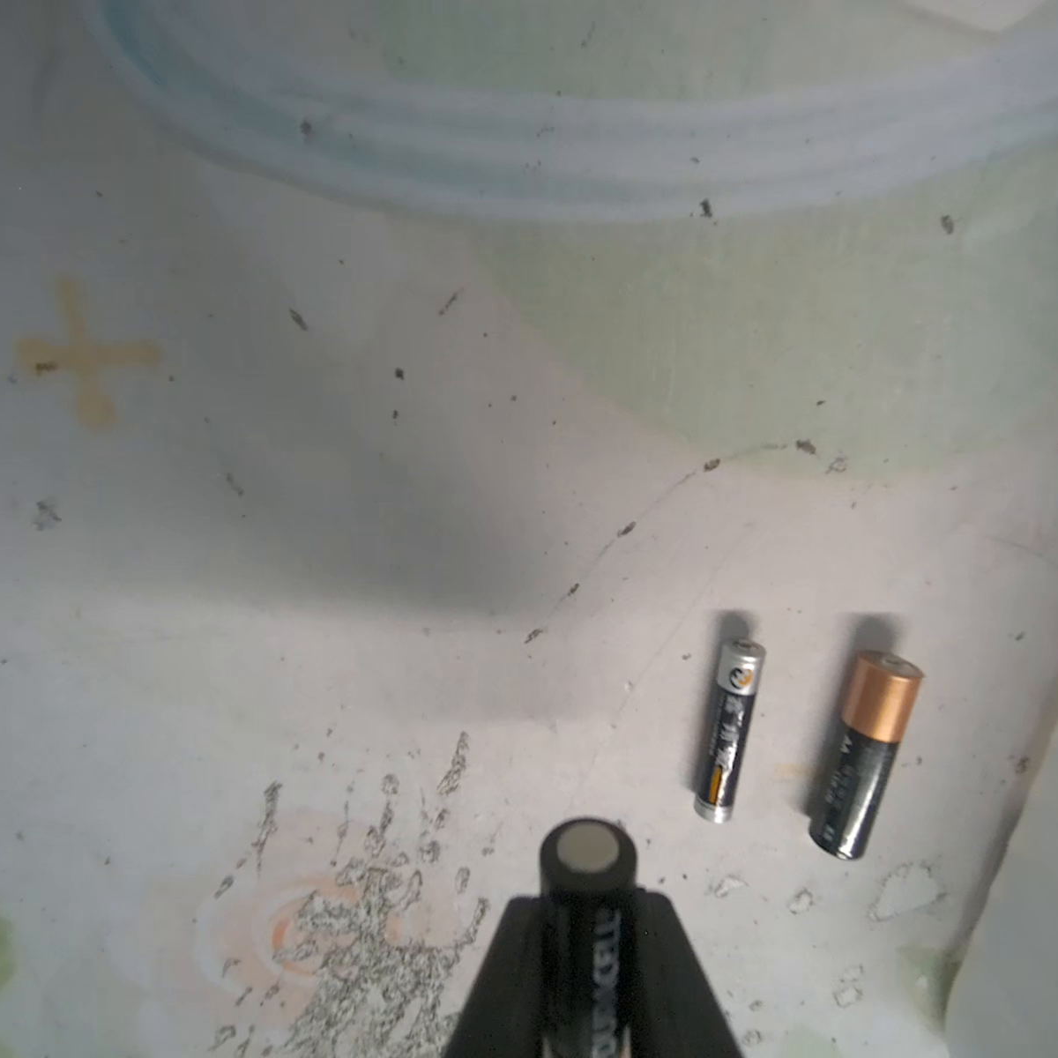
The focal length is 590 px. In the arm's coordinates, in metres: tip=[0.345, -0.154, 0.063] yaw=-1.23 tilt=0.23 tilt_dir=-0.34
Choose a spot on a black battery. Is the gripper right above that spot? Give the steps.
Black battery: at (588, 860)
Going straight down, the gripper lands at: (587, 900)
Error right in the image ~ -0.001 m
Error up in the image ~ 0.015 m
Image right, in the arm's axes = (cos(yaw), sin(yaw)) = (cos(-1.23), sin(-1.23)) = (0.334, -0.942)
Image up, in the arm's axes = (-sin(yaw), cos(yaw)) = (0.942, 0.334)
Move = error right * image right + error up * image up = -0.001 * (0.334, -0.942) + 0.015 * (0.942, 0.334) = (0.014, 0.006) m
Target = tip + move = (0.345, -0.154) + (0.014, 0.006) = (0.359, -0.148) m
Length of the move = sqrt(0.014**2 + 0.006**2) = 0.015 m
Lined up (within 0.02 m)? 0.015 < 0.02, so yes
